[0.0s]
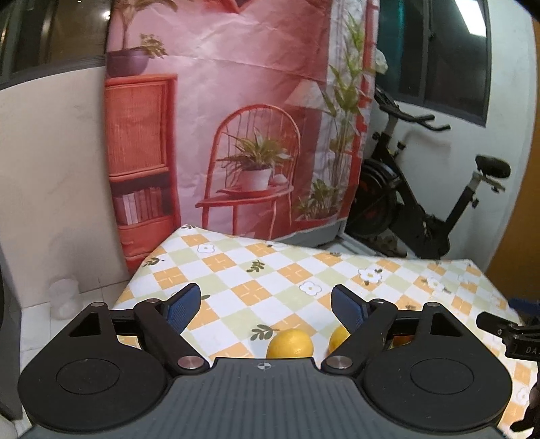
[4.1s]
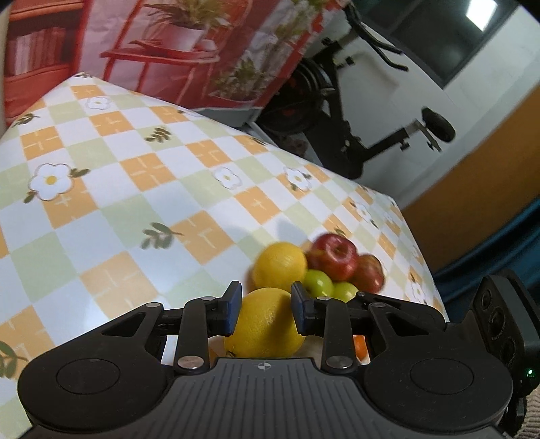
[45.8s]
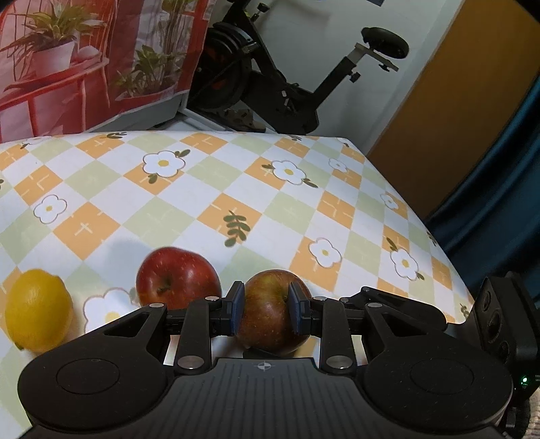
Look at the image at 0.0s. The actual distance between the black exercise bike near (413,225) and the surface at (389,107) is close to 66.1 centimeters.
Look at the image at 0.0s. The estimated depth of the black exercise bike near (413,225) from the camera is 125.4 centimeters.
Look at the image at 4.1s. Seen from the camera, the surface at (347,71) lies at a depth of 128.4 centimeters.
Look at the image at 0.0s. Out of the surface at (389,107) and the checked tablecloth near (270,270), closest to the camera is the checked tablecloth near (270,270).
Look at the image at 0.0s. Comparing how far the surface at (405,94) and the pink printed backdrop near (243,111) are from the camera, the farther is the surface at (405,94).
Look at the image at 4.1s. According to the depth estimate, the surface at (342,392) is 4.8 centimeters from the camera.
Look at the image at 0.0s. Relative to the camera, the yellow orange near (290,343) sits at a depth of 29.5 centimeters.
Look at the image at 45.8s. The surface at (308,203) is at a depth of 33.7 centimeters.
